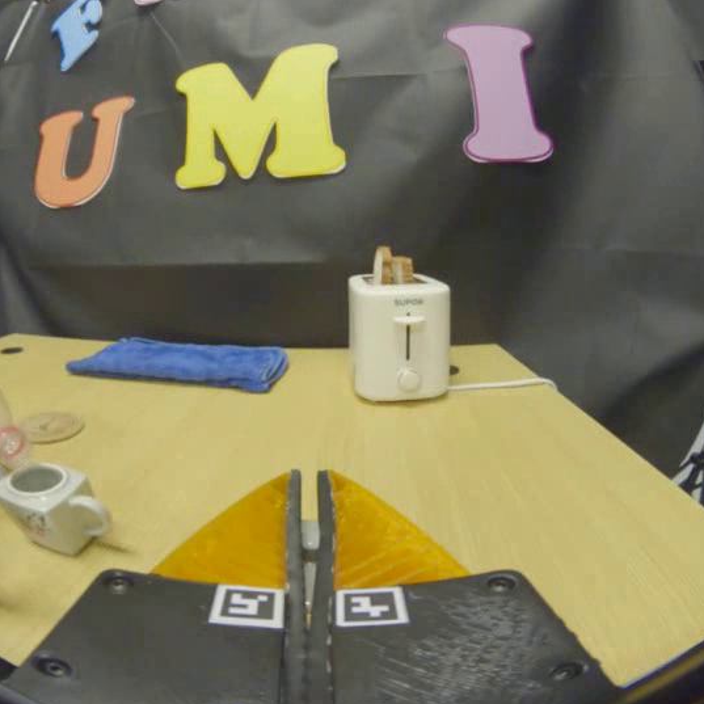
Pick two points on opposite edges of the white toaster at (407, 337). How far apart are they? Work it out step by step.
True span ≈ 12.9 cm
Edge pixels: (349, 337), (450, 337)
Span in the image = 450 - 349 = 101 px
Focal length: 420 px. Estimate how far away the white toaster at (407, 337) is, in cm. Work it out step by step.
Distance from the camera = focal length * true span / span in the image = 420 * 12.9 / 101 = 53.6 cm
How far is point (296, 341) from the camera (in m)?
0.788
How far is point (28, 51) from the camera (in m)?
0.911
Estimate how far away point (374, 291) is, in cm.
50.9
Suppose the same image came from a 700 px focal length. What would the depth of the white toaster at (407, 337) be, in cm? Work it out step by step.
Distance from the camera = focal length * true span / span in the image = 700 * 12.9 / 101 = 89.4 cm
